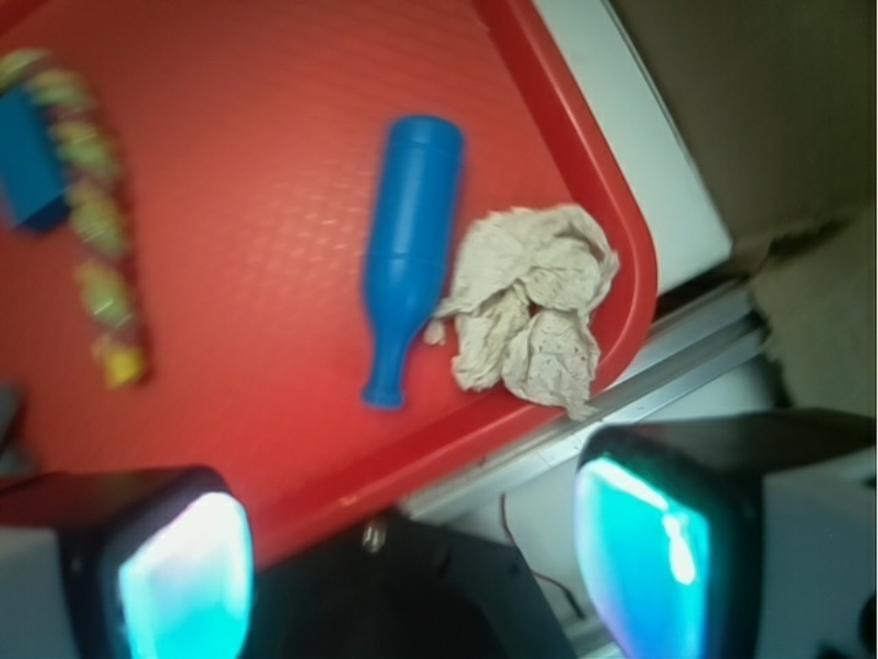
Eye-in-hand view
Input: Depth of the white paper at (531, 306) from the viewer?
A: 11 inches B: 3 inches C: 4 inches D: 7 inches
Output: D: 7 inches
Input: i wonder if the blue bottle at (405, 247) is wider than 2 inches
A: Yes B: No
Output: B: No
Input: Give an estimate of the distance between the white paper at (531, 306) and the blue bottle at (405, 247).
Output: 2 inches
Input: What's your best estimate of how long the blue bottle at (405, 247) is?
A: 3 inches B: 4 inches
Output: B: 4 inches
